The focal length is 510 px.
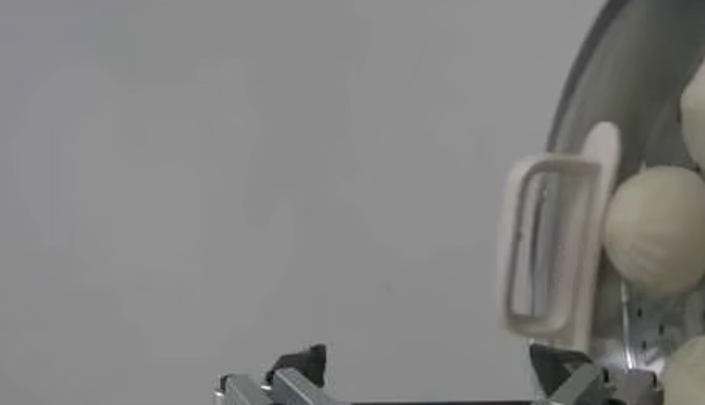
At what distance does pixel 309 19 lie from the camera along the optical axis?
1.790 ft

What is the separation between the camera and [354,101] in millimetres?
547

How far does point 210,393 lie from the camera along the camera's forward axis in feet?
1.866

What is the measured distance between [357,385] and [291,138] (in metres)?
0.279

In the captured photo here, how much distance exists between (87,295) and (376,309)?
12.35 inches

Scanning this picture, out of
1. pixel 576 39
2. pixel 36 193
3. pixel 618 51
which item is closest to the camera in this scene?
pixel 618 51

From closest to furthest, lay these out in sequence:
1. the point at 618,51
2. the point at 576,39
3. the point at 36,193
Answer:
the point at 618,51, the point at 576,39, the point at 36,193

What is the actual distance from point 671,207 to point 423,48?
330 millimetres

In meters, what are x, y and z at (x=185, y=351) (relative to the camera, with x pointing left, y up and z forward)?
(0.182, -0.164, 0.570)

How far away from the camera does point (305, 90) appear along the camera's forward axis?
550mm

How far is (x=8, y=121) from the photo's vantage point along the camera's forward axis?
57.2 centimetres

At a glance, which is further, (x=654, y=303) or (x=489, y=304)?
(x=489, y=304)

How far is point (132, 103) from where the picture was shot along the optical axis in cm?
56.2

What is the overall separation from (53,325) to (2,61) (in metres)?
0.281

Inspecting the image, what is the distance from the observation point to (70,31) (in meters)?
0.563

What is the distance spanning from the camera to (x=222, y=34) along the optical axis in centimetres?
55.3

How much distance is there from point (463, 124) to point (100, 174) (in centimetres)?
38.9

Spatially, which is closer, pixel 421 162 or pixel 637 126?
pixel 637 126

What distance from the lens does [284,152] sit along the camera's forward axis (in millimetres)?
554

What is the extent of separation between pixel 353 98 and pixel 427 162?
103mm

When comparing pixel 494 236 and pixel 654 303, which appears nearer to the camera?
pixel 654 303

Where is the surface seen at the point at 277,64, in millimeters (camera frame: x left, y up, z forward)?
(77, 143, 550)

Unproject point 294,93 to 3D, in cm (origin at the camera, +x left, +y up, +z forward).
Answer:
(5.9, 11.3, 55.1)
